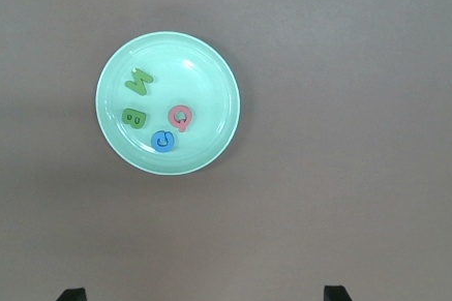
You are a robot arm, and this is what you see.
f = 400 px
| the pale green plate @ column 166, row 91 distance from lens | 57 centimeters. |
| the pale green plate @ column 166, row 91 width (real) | 20 centimeters. |
